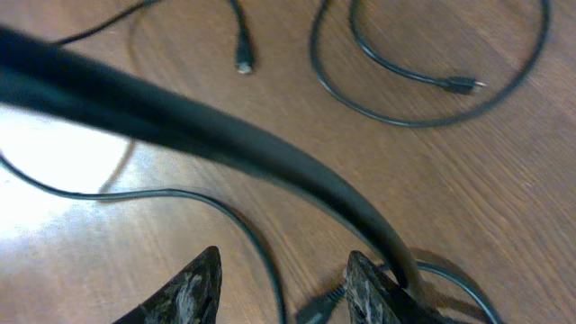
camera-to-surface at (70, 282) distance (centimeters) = 26.3
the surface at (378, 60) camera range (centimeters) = 25.5
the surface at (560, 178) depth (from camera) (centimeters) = 21.6
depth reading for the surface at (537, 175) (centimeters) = 21.9
